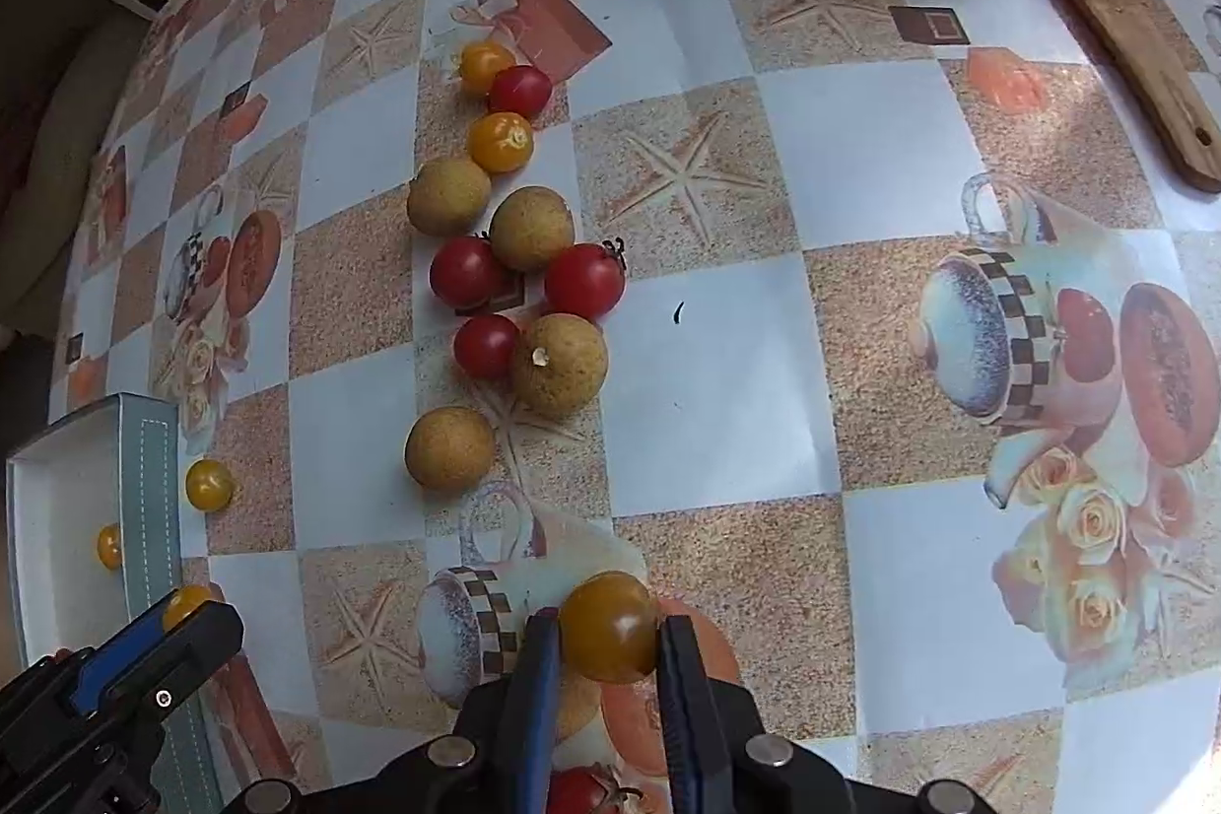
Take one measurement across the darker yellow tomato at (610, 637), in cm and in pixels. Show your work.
True size ≈ 2.3 cm
Edge pixels: (610, 572), (610, 684)
Size in the image = 684 − 572 = 112 px
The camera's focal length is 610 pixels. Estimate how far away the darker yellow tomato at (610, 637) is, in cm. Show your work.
Depth = focal length × true size ÷ size in the image = 610 × 2.3 ÷ 112 = 12.5 cm
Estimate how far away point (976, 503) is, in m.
0.14
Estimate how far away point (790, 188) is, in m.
0.15
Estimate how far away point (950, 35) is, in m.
0.14
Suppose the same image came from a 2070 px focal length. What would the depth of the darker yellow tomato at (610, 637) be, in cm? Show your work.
Depth = focal length × true size ÷ size in the image = 2070 × 2.3 ÷ 112 = 42.5 cm
